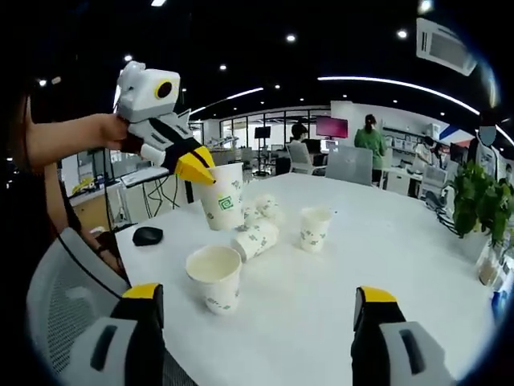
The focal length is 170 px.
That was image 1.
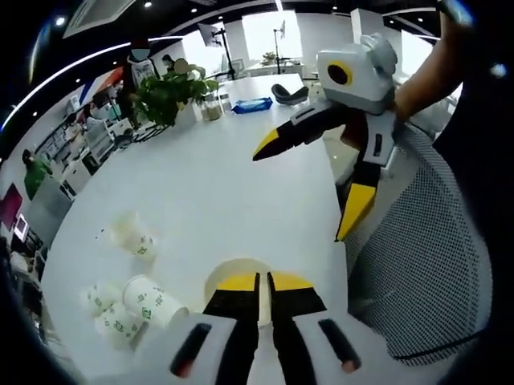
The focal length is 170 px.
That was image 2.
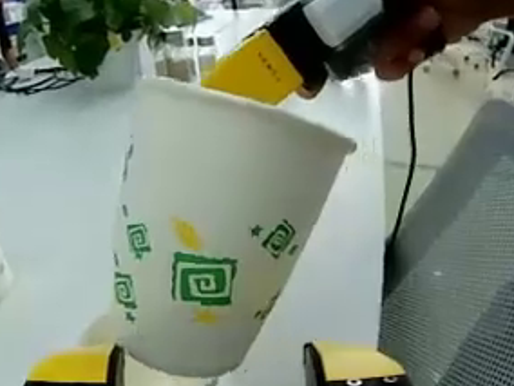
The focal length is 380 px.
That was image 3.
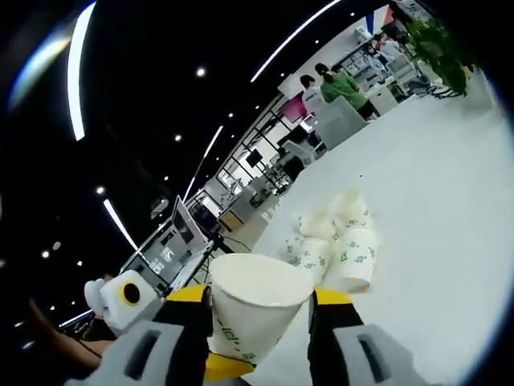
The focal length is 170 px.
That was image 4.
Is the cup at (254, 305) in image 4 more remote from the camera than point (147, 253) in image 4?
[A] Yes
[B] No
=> [B] No
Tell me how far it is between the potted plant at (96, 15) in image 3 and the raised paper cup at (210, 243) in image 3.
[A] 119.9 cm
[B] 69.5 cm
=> [B] 69.5 cm
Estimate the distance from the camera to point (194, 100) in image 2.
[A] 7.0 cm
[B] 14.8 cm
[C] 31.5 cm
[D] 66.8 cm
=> [D] 66.8 cm
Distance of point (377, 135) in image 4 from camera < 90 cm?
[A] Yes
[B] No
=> [A] Yes
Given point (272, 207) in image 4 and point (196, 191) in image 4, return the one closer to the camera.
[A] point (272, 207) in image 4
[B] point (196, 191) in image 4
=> [A] point (272, 207) in image 4
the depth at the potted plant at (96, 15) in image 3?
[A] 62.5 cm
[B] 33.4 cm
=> [A] 62.5 cm
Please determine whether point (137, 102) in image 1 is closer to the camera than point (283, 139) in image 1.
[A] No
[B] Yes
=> [B] Yes
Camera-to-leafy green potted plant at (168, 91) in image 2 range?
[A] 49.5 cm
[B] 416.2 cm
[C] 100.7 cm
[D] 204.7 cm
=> [A] 49.5 cm
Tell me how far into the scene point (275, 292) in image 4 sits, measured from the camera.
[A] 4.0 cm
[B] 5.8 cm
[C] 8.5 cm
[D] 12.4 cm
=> [C] 8.5 cm
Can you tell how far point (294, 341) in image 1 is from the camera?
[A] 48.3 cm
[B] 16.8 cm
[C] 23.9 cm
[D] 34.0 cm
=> [B] 16.8 cm
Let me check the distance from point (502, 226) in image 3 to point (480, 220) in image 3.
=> 2.4 cm
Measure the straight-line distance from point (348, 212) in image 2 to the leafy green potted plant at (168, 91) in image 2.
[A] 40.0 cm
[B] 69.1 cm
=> [B] 69.1 cm
